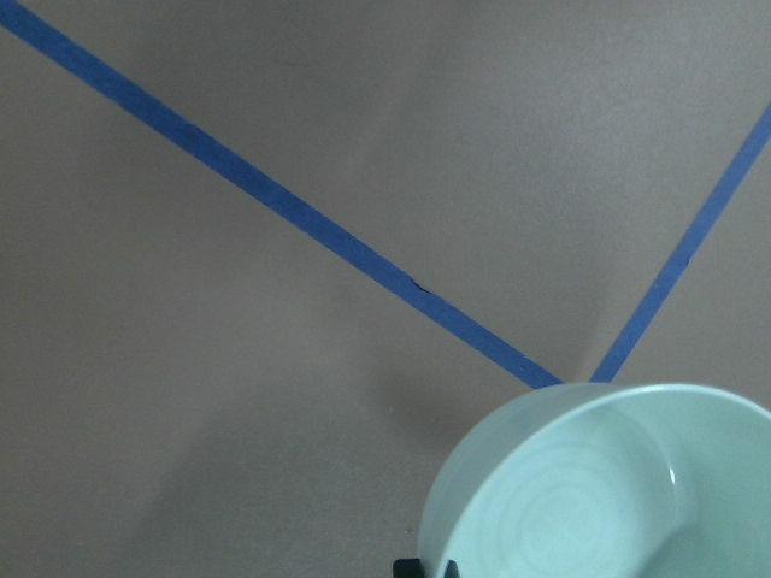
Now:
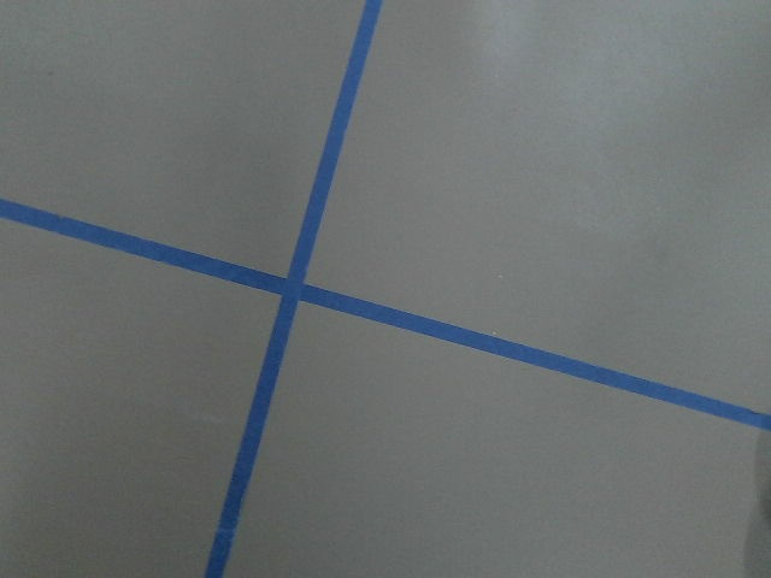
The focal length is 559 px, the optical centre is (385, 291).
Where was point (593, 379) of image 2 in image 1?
[161, 133]
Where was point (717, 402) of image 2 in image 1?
[360, 248]
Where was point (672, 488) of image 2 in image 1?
[235, 341]
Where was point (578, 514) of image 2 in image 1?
[61, 323]
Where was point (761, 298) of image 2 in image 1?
[503, 123]
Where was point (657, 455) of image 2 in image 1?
[227, 286]
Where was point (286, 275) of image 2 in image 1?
out of view
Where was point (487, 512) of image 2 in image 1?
out of view
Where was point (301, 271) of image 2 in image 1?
out of view
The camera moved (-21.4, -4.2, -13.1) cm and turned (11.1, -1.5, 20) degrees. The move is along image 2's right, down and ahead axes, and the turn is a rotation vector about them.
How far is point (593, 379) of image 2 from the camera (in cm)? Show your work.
Match in image 1: (161, 133)
Lens distortion: small
Without the rotation = (161, 133) rotated by (-11.1, 1.5, -20) degrees = (161, 324)
Parallax in x = 161 - 593 = -432 px
Pixels from centre = 161 - 385 = -224 px
Depth = (focal length * move right - pixels from centre * move ahead) / parallax = (559 * (-21.4) - (-224) * (-13.1)) / (-432) = (-11962.6 - 2934.4) / (-432) = -14897 / (-432) = 34.5 cm
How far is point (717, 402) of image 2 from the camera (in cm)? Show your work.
Match in image 1: (360, 248)
Lens distortion: small
Without the rotation = (360, 248) rotated by (-11.1, 1.5, -20) degrees = (380, 363)
Parallax in x = 380 - 717 = -337 px
Pixels from centre = 380 - 385 = -5 px
Depth = (focal length * move right - pixels from centre * move ahead) / parallax = (559 * (-21.4) - (-5) * (-13.1)) / (-337) = (-11962.6 - 65.5) / (-337) = -12028.1 / (-337) = 35.7 cm
